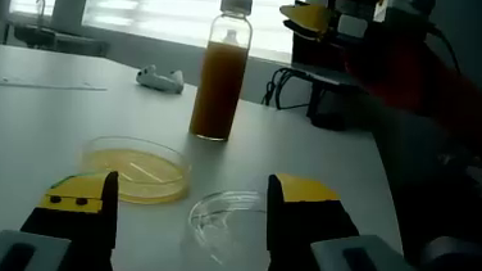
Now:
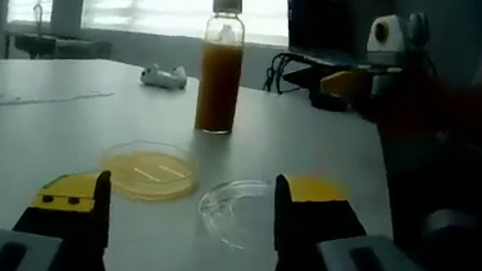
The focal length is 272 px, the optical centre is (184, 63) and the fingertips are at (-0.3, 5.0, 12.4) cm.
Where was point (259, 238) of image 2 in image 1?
[252, 255]
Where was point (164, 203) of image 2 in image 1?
[153, 207]
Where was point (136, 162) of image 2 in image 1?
[126, 159]
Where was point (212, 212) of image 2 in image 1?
[203, 223]
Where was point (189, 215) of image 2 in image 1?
[178, 221]
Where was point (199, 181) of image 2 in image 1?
[190, 188]
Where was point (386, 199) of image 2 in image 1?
[390, 219]
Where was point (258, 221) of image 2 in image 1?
[251, 236]
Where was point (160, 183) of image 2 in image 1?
[149, 185]
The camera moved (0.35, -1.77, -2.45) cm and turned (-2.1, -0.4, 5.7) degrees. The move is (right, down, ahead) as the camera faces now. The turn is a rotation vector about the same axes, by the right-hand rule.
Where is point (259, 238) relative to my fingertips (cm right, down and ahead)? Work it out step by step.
In image 1: (252, 255)
Lens distortion: too large to triangulate
Depth by eye ~ 18.0 cm
Right of the camera ~ 6.1 cm
Down from the camera ~ 14.1 cm
Offset = (right, down, depth) - fingertips = (6.1, 14.1, 18.0) - (-0.3, 5.0, 12.4) = (6.4, 9.1, 5.6) cm
If I closed now, would that point be between the fingertips? no
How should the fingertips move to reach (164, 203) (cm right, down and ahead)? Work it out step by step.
In image 1: (153, 207)
Lens distortion: too large to triangulate
Depth by eye ~ 23.0 cm
Right of the camera ~ -1.9 cm
Down from the camera ~ 13.1 cm
Offset = (right, down, depth) - fingertips = (-1.9, 13.1, 23.0) - (-0.3, 5.0, 12.4) = (-1.6, 8.1, 10.6) cm
If I closed now, would that point be between the fingertips? no
